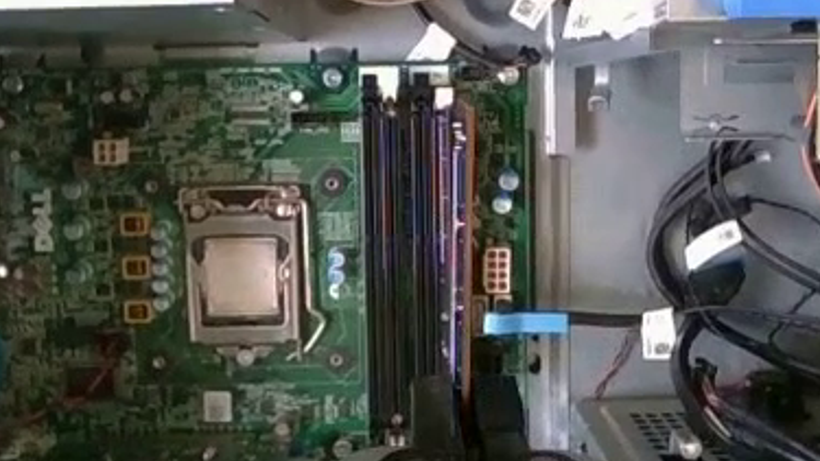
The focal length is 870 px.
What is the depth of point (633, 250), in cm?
38.0
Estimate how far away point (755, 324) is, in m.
0.372
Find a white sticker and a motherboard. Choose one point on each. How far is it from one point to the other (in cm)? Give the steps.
White sticker: pixel (724, 234), depth ≈ 33.5 cm
Motherboard: pixel (169, 250), depth ≈ 36.1 cm
Gap in the image plane ≈ 22.3 cm
Depth gap = 36.1 - 33.5 = 2.6 cm
Straight-line distance = sqrt(gap in the image plane^2 + depth gap^2) = sqrt(22.3^2 + 2.6^2) = 22.5 cm
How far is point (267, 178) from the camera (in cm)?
36.0
